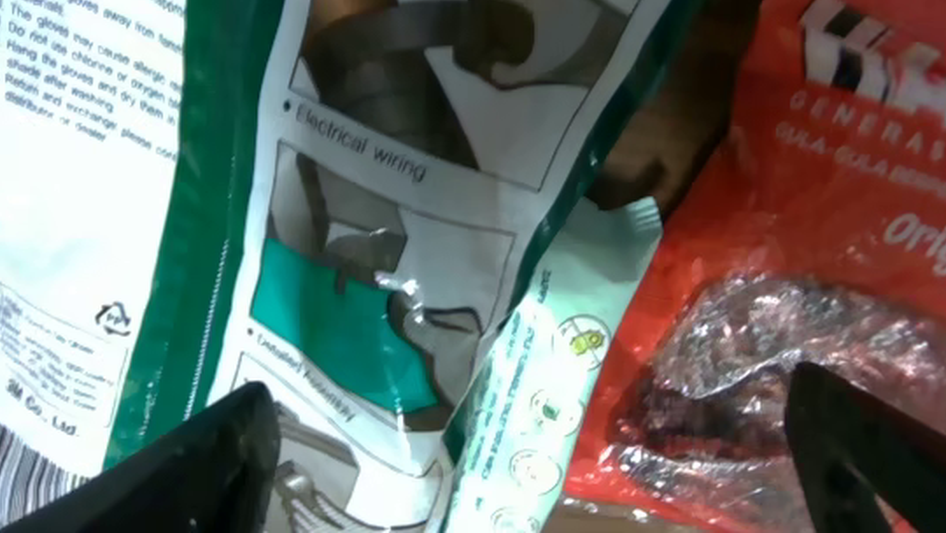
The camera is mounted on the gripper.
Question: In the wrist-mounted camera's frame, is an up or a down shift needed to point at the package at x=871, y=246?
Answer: up

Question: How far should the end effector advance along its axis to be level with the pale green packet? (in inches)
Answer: 1.1

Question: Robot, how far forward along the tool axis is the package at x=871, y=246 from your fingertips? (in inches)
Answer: 1.1

